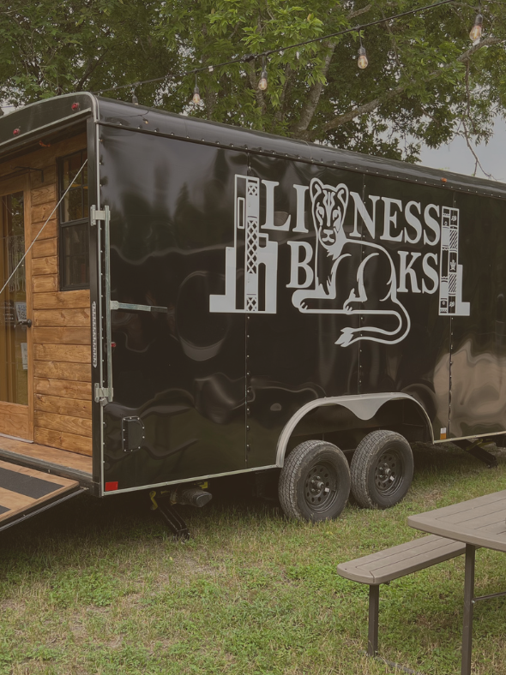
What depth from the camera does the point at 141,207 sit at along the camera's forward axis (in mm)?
4555

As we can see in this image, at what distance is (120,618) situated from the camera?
12.6ft

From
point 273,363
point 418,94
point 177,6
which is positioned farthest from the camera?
point 418,94

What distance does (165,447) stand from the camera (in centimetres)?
467

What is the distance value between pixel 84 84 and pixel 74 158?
825 cm

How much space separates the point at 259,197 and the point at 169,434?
1922 mm

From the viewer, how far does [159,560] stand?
477cm

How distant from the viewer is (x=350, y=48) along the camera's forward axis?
1332 centimetres

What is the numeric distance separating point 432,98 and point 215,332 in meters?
9.18

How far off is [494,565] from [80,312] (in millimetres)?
3445

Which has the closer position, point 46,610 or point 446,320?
point 46,610

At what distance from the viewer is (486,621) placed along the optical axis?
3834 millimetres

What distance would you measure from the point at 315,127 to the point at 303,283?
845 cm

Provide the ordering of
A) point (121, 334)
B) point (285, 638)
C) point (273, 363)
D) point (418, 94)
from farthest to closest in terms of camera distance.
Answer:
point (418, 94), point (273, 363), point (121, 334), point (285, 638)

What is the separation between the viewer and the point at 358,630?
369 centimetres

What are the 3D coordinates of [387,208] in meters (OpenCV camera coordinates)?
(1.19, -1.15, 6.05)

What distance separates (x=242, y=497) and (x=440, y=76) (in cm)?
843

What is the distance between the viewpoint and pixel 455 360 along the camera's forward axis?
21.9 feet

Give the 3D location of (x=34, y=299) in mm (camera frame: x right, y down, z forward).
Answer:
(-1786, -312, 5570)

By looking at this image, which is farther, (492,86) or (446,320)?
(492,86)

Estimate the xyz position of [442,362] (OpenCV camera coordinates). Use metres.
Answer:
(1.81, 0.24, 6.53)

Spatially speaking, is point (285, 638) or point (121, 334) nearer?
point (285, 638)

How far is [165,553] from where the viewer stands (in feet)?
16.0
